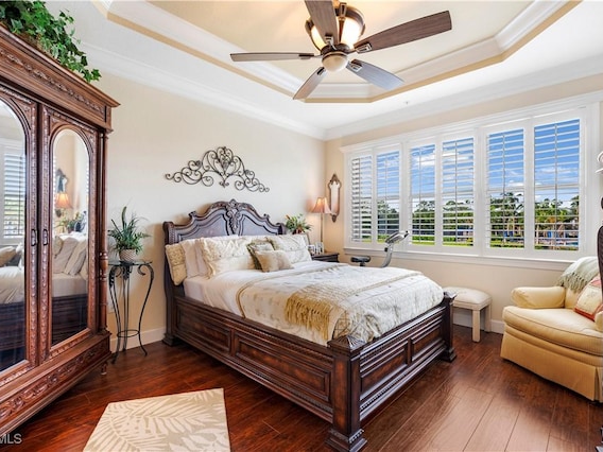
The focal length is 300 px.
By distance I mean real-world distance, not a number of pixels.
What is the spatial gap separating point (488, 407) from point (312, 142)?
4442 mm

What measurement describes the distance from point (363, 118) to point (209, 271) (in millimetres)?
3479

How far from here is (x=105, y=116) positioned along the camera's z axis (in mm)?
2399

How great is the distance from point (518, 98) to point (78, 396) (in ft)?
17.5

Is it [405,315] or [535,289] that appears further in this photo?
[535,289]

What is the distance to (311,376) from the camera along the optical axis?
6.57 feet

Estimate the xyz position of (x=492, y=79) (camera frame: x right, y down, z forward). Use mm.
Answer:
(2209, -1711, 3635)

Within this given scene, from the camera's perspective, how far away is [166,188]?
11.4ft

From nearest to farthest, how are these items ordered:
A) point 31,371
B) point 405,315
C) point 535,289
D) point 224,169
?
point 31,371 → point 405,315 → point 535,289 → point 224,169

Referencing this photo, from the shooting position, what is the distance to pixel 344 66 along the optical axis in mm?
2278

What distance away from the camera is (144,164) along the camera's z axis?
3272 mm

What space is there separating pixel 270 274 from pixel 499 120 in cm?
337

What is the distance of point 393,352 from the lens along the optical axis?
88.7 inches

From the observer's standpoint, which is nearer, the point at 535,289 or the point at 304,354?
the point at 304,354

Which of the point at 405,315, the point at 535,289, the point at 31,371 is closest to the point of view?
the point at 31,371

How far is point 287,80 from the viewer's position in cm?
382

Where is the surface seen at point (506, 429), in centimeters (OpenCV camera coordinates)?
(131, 130, 200)

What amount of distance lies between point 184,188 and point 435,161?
3.44 metres

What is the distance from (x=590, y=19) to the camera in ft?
8.60

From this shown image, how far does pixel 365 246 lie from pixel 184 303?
309cm

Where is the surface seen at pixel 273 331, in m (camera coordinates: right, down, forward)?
(-0.21, 0.78, 2.24)

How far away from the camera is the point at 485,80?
3.66m
